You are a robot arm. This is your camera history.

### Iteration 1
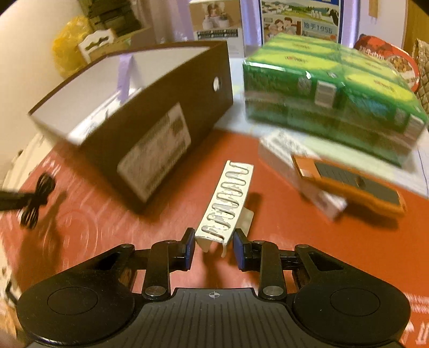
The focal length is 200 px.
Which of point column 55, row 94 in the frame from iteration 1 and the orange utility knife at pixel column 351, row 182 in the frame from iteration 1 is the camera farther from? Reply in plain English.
Between the orange utility knife at pixel column 351, row 182 in the frame from iteration 1 and point column 55, row 94 in the frame from iteration 1, the one that lies farther from the camera is point column 55, row 94 in the frame from iteration 1.

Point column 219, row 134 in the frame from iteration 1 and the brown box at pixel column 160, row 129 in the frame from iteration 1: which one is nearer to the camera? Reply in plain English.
Comparing point column 219, row 134 in the frame from iteration 1 with the brown box at pixel column 160, row 129 in the frame from iteration 1, the nearer to the camera is the brown box at pixel column 160, row 129 in the frame from iteration 1.


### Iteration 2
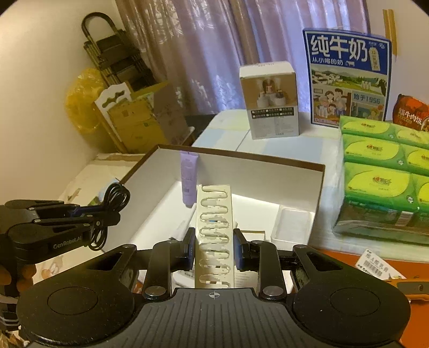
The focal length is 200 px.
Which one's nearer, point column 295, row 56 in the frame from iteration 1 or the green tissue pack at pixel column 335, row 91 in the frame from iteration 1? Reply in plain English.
For point column 295, row 56 in the frame from iteration 1 versus the green tissue pack at pixel column 335, row 91 in the frame from iteration 1, closer to the camera is the green tissue pack at pixel column 335, row 91 in the frame from iteration 1.


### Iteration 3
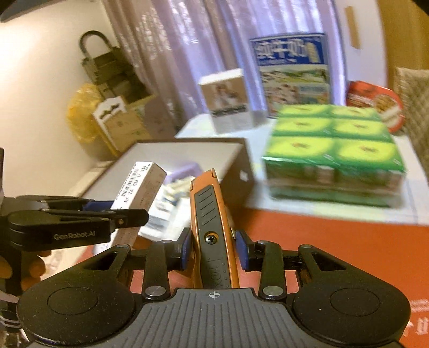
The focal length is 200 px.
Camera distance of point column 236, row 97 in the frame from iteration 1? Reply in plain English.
The distance from the camera to point column 236, row 97 in the frame from iteration 1 is 0.343 m.

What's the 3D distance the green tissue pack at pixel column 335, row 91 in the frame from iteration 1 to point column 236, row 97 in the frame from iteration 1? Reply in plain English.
Measured in 3D, the distance from the green tissue pack at pixel column 335, row 91 in the frame from iteration 1 to point column 236, row 97 in the frame from iteration 1 is 0.193 m.

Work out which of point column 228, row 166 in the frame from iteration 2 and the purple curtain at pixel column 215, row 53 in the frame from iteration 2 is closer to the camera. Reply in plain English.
From the camera's viewpoint, the closer of point column 228, row 166 in the frame from iteration 2 and the purple curtain at pixel column 215, row 53 in the frame from iteration 2 is point column 228, row 166 in the frame from iteration 2.

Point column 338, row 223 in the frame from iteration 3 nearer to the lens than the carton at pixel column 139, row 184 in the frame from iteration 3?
No

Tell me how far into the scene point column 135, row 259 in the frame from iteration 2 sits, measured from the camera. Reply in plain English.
The camera sees point column 135, row 259 in the frame from iteration 2 at a depth of 0.083 m.

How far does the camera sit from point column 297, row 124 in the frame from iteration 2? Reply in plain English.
Point column 297, row 124 in the frame from iteration 2 sits 0.479 m from the camera.

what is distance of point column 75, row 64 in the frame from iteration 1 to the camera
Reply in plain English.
Relative to the camera, point column 75, row 64 in the frame from iteration 1 sits at a depth of 1.026 m.

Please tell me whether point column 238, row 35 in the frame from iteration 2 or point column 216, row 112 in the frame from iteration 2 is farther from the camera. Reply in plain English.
As for point column 238, row 35 in the frame from iteration 2 and point column 216, row 112 in the frame from iteration 2, the farther away is point column 216, row 112 in the frame from iteration 2.

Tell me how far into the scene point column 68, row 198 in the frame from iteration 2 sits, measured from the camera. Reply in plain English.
Measured from the camera, point column 68, row 198 in the frame from iteration 2 is 1.172 m away.

